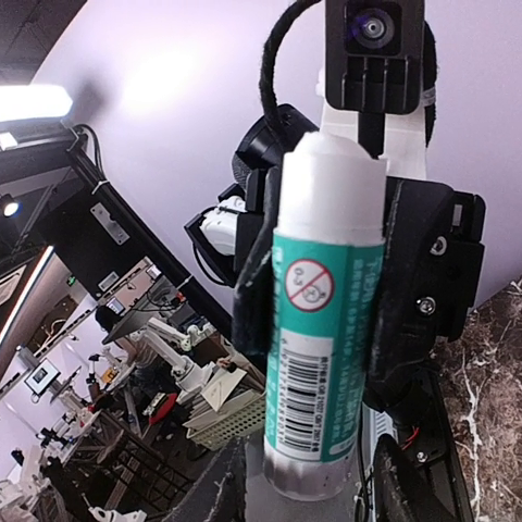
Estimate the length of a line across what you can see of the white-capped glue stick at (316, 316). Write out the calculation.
Actual span ≈ 1.9 cm
Edges: (275, 312), (369, 323)
Span in pixels = √((369 − 275)² + (323 − 312)²) = 95 px
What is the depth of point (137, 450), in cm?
235.1
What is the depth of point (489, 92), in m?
0.526
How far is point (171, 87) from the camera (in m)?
0.568
